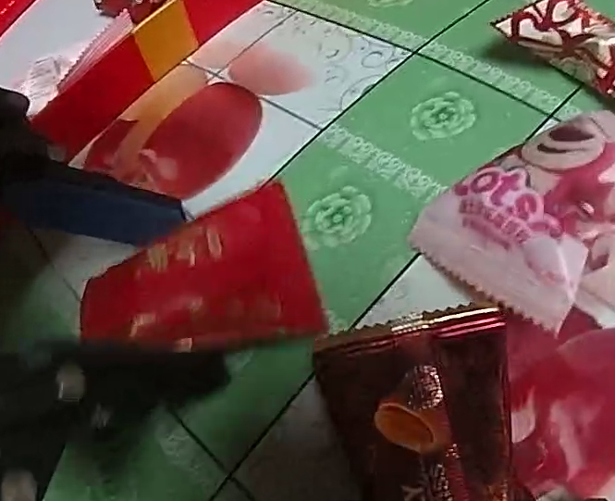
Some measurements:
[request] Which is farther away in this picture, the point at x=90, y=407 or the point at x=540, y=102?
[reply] point at x=540, y=102
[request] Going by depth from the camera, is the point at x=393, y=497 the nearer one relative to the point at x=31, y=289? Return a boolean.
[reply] True
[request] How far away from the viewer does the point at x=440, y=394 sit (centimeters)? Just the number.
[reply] 11.2
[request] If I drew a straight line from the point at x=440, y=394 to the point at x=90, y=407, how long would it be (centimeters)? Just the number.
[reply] 7.5
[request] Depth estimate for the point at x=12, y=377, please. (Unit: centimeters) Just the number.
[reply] 10.0
